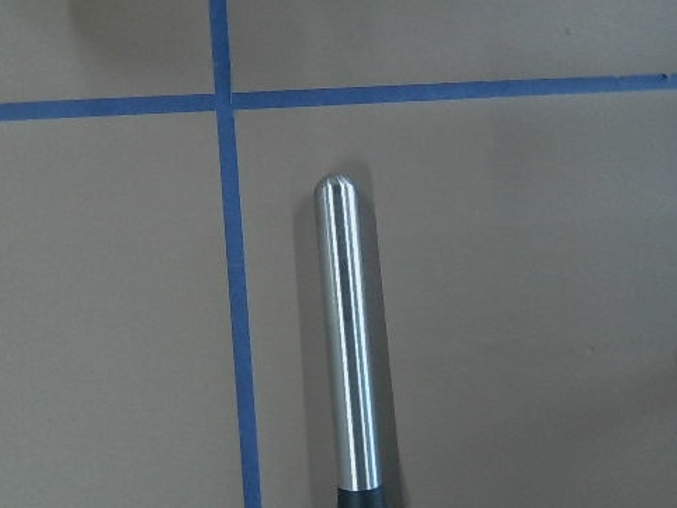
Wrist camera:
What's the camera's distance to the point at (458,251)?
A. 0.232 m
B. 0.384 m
B.
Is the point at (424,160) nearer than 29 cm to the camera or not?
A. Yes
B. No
B.
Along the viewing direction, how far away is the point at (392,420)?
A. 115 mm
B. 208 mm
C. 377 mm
C.
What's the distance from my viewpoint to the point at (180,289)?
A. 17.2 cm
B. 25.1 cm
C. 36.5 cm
C.
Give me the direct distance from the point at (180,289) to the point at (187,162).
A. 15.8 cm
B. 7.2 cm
B.
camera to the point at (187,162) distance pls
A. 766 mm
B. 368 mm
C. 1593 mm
B.
